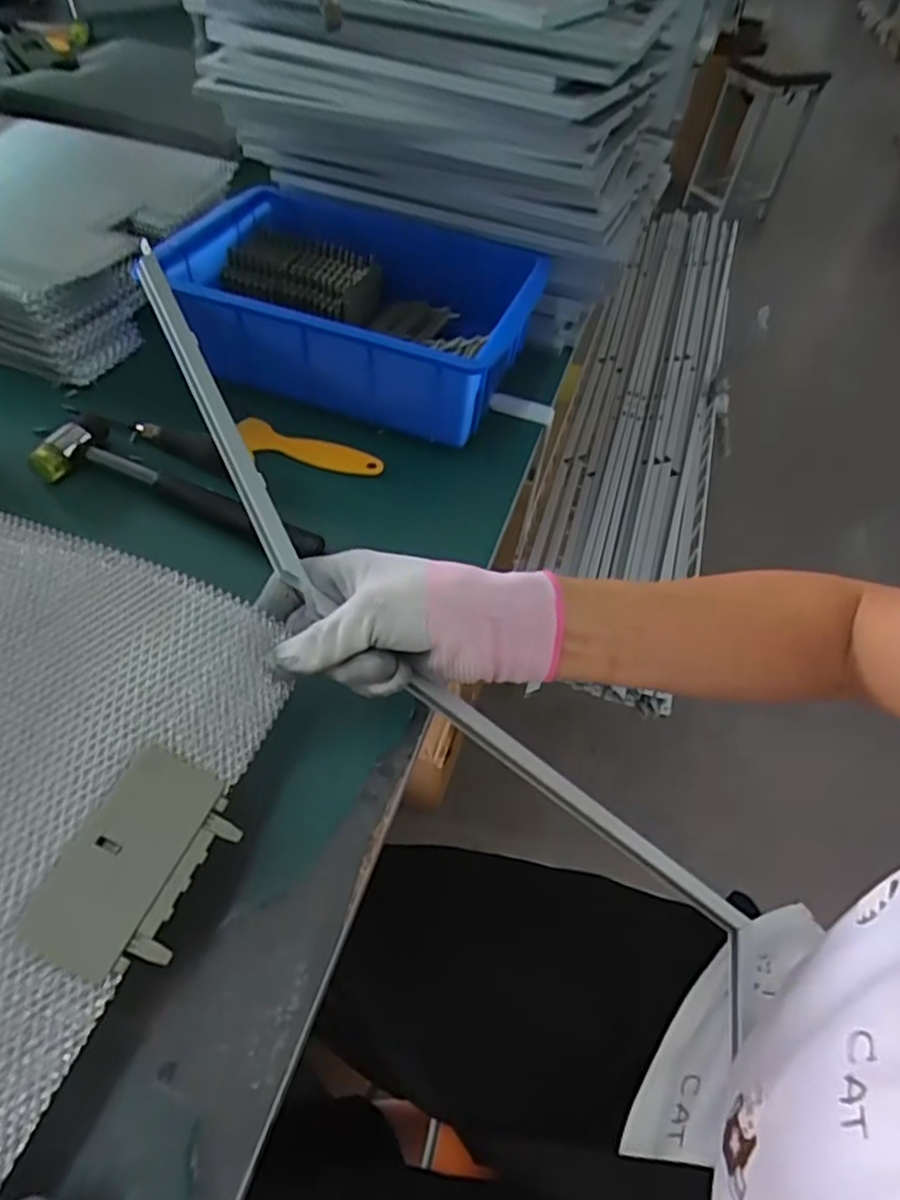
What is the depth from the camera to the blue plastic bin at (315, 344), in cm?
60.5
